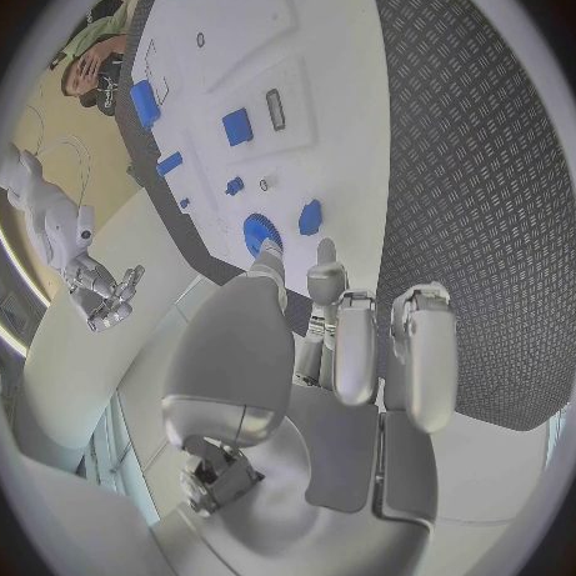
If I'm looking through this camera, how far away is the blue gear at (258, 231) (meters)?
About 0.201 meters.
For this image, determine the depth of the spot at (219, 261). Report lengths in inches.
About 15.6 inches.
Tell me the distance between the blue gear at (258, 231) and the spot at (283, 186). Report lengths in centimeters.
About 6.2 centimeters.
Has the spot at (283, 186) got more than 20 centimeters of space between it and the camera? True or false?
False.
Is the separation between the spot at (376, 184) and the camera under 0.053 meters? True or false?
False.
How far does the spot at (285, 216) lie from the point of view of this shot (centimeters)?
About 17.6 centimeters.
